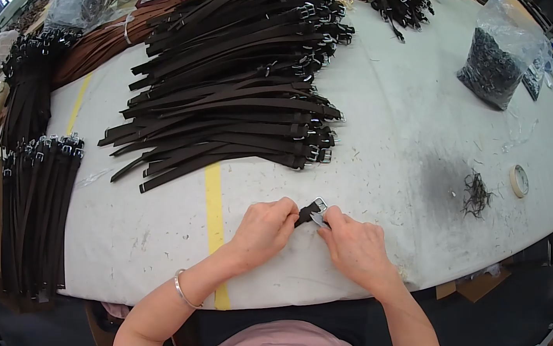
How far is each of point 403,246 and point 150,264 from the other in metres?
0.401

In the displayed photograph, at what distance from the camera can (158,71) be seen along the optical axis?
0.396 meters

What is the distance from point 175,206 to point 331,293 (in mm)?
269

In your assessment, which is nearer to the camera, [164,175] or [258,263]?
[258,263]

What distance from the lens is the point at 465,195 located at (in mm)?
377

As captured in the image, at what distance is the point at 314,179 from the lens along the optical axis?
0.364 metres

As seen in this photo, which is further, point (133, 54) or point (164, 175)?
point (133, 54)

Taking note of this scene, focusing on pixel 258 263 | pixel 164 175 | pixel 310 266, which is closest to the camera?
pixel 258 263

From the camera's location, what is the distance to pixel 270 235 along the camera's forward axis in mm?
275

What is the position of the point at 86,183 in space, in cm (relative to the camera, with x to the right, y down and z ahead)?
(-35.5, 0.8, 34.6)

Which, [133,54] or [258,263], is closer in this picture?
[258,263]

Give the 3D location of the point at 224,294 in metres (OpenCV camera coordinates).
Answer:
(-0.073, 0.172, 0.303)

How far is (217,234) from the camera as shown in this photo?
334 millimetres

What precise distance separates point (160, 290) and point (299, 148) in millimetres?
284

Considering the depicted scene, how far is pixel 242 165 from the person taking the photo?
14.55 inches

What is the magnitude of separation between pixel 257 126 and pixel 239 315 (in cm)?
38.3

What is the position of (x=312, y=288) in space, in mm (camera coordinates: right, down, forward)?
(52, 164, 311)

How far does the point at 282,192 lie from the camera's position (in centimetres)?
35.8

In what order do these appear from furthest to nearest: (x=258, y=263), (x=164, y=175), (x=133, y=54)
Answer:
(x=133, y=54) → (x=164, y=175) → (x=258, y=263)

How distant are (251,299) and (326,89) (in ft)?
1.230

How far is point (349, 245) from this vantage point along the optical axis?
0.269 meters

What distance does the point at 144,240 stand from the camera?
324 mm

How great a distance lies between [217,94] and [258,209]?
0.207 meters
